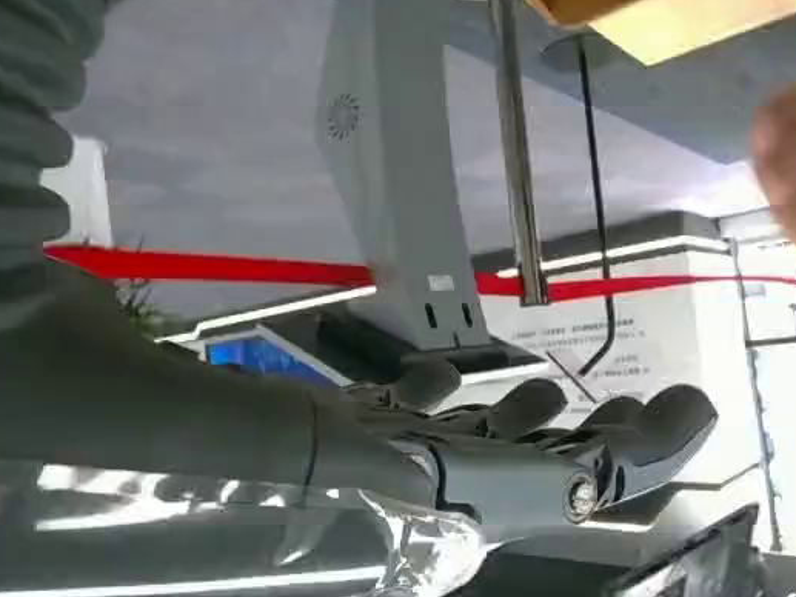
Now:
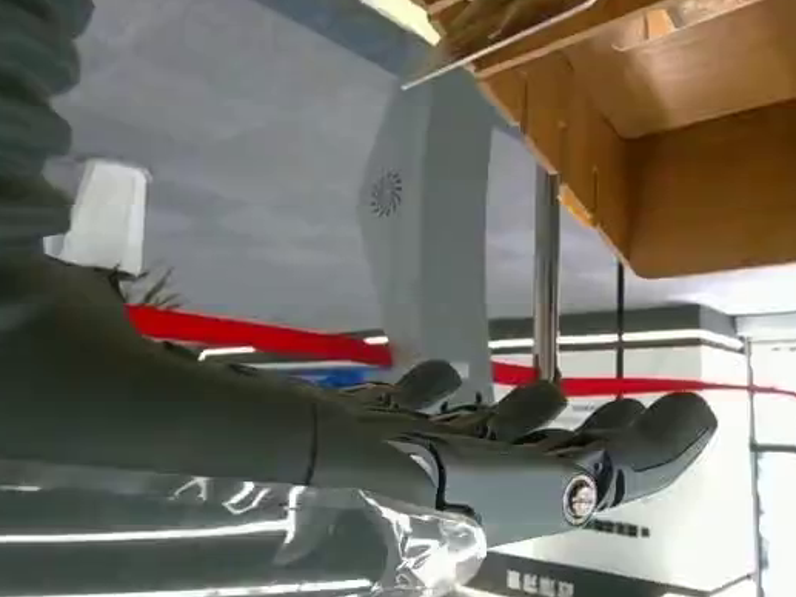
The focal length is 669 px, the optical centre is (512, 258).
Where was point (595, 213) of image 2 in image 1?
out of view
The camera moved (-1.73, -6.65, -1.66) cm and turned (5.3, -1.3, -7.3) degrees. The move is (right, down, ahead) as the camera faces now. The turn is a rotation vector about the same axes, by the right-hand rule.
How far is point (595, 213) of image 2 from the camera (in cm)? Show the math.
In image 1: out of view, so can't triangulate
Depth by eye: about 25.6 cm
